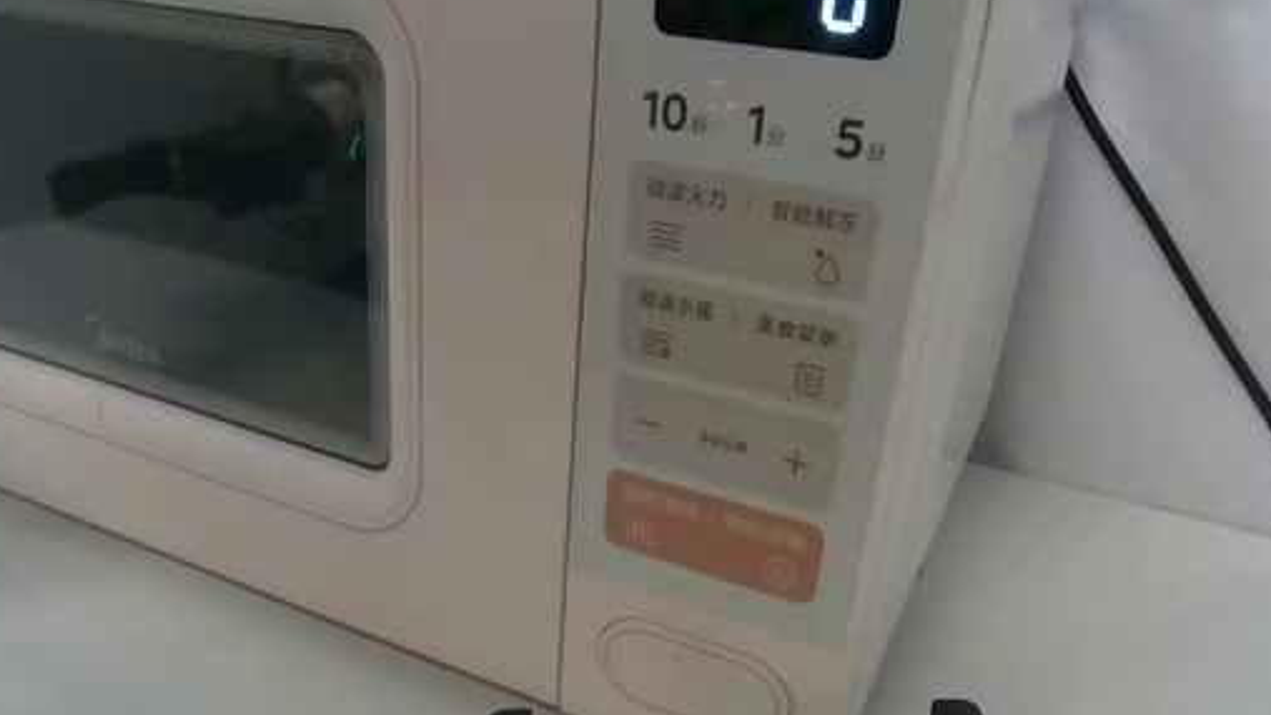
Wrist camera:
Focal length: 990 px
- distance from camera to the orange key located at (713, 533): 0.250 m
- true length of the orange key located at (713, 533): 0.058 m
